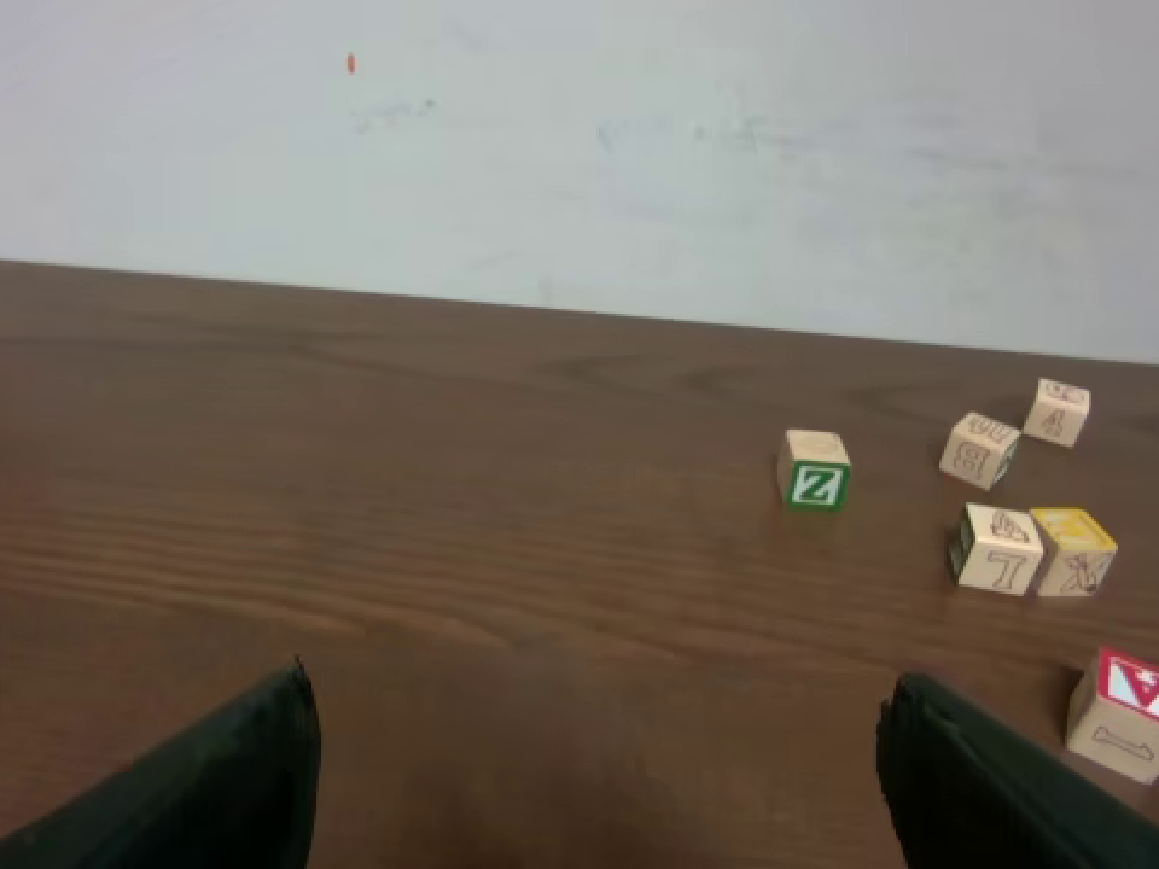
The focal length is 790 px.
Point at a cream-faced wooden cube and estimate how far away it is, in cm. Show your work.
Pixel: (1131, 713)
Endpoints: (1107, 767), (1151, 667)
Size in the image = √((1151 − 1107)² + (767 − 667)²) = 109 px
Physical size ≈ 4.0 cm
Depth = focal length × physical size / size in the image = 790 × 4.0 / 109 = 29.0 cm
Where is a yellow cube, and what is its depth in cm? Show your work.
Pixel: (1082, 546)
Endpoints: (1074, 510), (1074, 595)
Size in the image = 595 − 510 = 85 px
Physical size ≈ 4.0 cm
Depth = focal length × physical size / size in the image = 790 × 4.0 / 85 = 37.2 cm
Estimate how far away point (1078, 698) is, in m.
0.300
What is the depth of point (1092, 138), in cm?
52.7
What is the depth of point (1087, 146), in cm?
53.0
